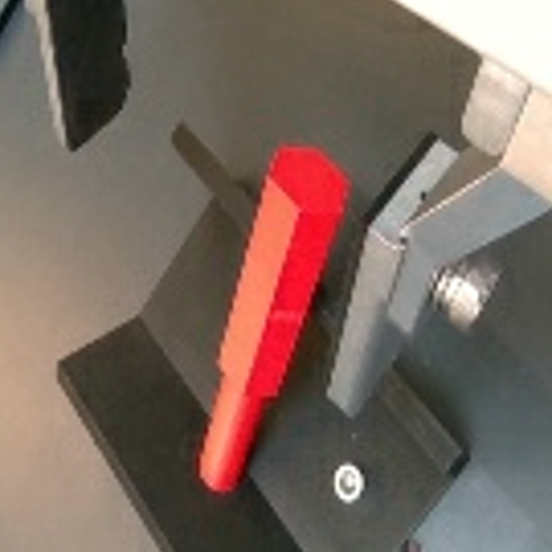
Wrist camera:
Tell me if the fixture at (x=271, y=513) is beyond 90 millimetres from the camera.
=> Yes
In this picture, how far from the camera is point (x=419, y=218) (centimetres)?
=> Roughly 10.7 centimetres from the viewpoint.
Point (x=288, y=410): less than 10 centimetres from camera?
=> No
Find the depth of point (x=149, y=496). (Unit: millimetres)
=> Depth: 214 millimetres.
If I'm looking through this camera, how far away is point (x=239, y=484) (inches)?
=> I'd say 9.1 inches.
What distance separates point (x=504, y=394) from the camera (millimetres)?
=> It's 221 millimetres away.
